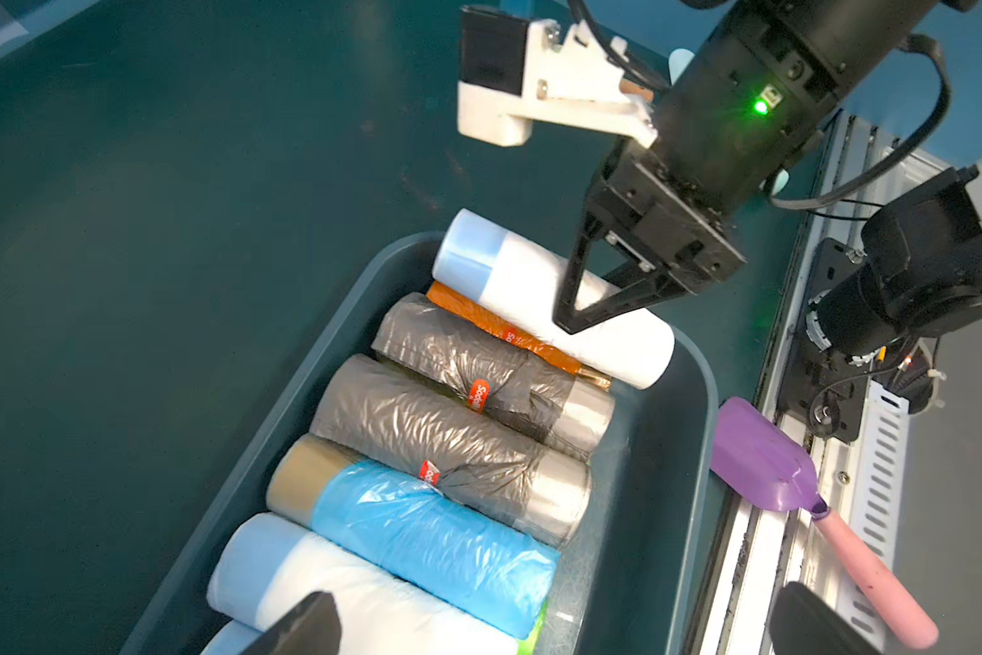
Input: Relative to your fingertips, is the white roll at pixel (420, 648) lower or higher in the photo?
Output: lower
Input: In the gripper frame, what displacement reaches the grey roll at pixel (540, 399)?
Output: left: 0.6 cm / down: 5.0 cm / forward: 15.2 cm
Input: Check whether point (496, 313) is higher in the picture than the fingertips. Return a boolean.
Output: true
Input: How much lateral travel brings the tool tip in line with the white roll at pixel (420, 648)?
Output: left: 6.1 cm
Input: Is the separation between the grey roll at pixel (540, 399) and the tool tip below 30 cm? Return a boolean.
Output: true
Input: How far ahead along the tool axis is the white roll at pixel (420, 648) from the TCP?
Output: about 6.0 cm
